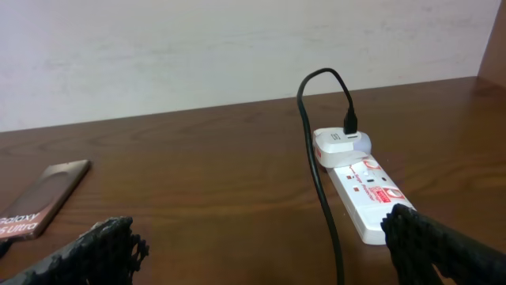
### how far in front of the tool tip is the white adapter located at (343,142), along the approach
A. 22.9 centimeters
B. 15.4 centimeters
A. 22.9 centimeters

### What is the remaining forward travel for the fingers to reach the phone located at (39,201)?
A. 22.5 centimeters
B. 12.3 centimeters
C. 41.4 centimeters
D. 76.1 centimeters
A. 22.5 centimeters

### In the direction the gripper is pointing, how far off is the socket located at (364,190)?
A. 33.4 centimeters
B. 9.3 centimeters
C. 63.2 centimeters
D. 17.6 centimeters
D. 17.6 centimeters

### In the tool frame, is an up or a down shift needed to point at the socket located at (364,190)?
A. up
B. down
B. down

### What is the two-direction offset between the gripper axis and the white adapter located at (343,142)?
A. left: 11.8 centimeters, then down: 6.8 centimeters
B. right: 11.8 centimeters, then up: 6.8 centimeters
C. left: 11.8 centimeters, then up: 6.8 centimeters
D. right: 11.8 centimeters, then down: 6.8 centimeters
D. right: 11.8 centimeters, then down: 6.8 centimeters

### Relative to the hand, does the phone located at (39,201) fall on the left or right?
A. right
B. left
B. left

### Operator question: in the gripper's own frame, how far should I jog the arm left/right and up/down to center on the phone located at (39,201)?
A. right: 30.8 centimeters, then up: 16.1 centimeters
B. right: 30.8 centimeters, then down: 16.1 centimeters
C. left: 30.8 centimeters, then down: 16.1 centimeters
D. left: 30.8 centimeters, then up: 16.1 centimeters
C. left: 30.8 centimeters, then down: 16.1 centimeters

